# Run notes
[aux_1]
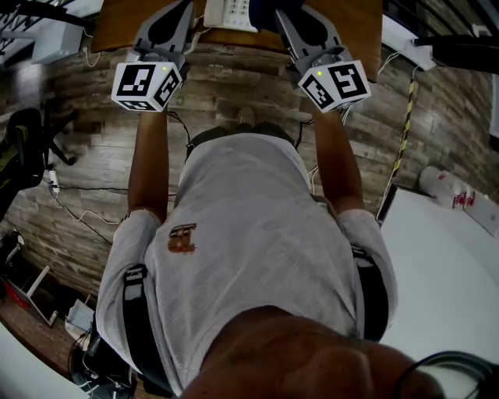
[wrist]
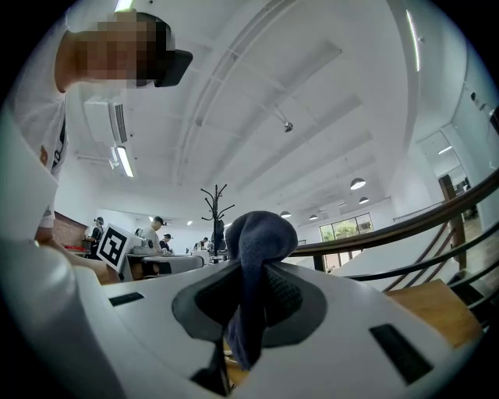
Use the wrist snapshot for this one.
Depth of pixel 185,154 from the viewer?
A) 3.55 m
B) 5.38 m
A) 3.55 m
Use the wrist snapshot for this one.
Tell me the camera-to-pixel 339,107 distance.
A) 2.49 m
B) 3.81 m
A) 2.49 m
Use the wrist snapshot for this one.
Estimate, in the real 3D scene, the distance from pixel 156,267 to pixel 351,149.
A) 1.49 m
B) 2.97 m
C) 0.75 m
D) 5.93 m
D) 5.93 m
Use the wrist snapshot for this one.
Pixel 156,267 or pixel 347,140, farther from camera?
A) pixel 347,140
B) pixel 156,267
A) pixel 347,140
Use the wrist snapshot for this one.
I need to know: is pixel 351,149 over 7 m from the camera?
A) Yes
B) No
B) No
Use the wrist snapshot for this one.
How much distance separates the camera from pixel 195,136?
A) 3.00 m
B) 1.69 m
A) 3.00 m
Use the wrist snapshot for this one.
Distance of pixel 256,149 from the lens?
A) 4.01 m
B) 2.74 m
A) 4.01 m
